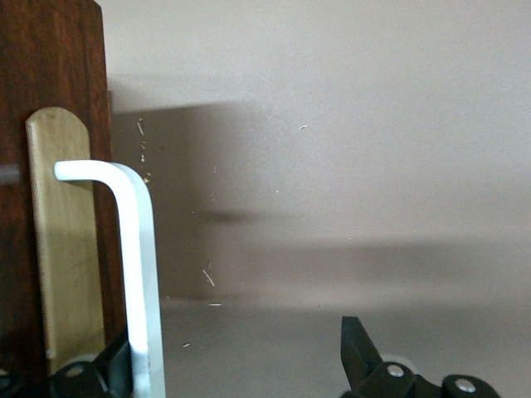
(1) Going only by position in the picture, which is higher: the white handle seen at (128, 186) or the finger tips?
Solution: the white handle seen at (128, 186)
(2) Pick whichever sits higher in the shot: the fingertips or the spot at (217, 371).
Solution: the fingertips
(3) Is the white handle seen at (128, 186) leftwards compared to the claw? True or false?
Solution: true
